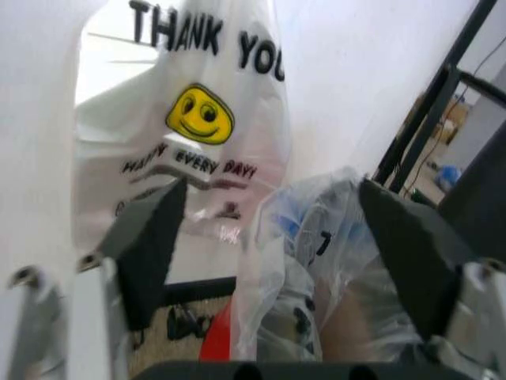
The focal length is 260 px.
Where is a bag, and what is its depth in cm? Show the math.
Position in the image: (202, 118)
Edges: (75, 128), (287, 116)
Size in the image = sqrt((287 - 75)^2 + (128 - 116)^2) = 212 px
Actual size: about 27.3 cm
Distance = focal length * actual size / size in the image = 260 * 27.3 / 212 = 33.5 cm
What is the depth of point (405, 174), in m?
1.07
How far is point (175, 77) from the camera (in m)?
0.32
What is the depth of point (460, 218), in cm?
34.5
